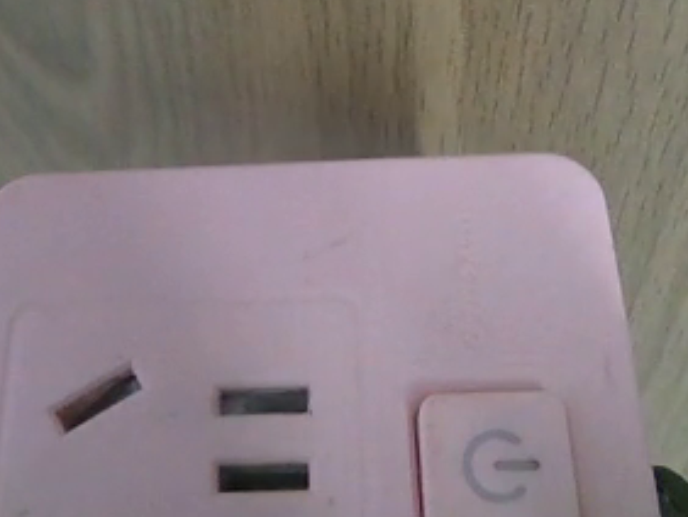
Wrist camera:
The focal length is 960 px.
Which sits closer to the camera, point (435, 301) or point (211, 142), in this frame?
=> Point (435, 301).
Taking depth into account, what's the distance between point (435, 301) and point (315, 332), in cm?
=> 1.1 cm.
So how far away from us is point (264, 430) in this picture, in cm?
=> 7.9 cm.
